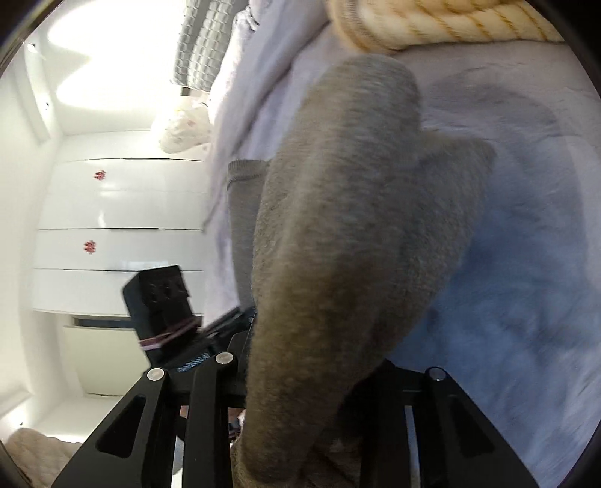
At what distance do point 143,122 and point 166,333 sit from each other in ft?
8.414

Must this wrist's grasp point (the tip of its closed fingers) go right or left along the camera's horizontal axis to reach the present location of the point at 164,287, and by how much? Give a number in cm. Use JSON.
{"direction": "left", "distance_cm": 14.0}

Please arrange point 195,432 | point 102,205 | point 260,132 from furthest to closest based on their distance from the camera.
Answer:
point 102,205, point 260,132, point 195,432

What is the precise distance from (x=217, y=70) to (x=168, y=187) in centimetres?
118.3

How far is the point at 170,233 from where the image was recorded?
1838 mm

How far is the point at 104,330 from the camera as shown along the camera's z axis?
1.368 metres

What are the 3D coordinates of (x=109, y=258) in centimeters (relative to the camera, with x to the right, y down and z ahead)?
(-161.5, 3.1, 152.9)

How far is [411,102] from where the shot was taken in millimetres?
71

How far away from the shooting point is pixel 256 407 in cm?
6.3

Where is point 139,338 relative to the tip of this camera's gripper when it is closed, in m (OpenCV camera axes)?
(-0.145, 0.040, 0.040)

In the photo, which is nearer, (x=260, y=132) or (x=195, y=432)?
(x=195, y=432)

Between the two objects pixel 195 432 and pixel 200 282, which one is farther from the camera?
pixel 200 282

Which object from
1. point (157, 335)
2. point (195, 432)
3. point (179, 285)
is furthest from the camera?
point (179, 285)

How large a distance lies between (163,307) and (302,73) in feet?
1.103

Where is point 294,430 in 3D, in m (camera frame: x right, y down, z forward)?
(0.000, 0.057, 0.059)

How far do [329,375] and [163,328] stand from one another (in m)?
0.192

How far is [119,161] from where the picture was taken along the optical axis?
5.431 ft

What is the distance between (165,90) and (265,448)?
2.398 meters

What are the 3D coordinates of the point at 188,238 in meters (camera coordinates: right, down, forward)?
(-0.949, -0.145, 1.904)

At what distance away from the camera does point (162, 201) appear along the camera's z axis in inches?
72.11

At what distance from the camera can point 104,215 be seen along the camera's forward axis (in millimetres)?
1542

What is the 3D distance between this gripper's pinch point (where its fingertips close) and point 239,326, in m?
0.052

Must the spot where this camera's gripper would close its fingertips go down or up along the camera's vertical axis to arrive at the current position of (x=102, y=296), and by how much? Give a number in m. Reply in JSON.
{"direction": "down", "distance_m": 0.318}

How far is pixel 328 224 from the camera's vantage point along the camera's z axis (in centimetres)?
6.8

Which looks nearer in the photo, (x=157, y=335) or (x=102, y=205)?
(x=157, y=335)

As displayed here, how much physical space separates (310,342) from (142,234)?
2136 millimetres

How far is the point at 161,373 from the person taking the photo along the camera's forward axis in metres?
0.072
